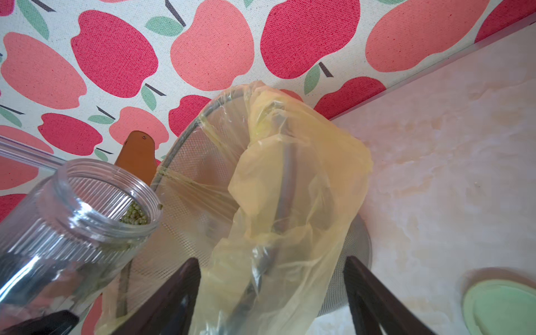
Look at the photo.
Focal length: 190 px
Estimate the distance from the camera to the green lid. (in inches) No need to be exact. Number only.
8

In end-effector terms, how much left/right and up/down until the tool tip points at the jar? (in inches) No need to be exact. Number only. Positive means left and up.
5, 0

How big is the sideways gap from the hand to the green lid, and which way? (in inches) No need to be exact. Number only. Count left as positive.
-9

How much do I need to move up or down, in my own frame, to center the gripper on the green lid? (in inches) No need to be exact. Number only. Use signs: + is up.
-5

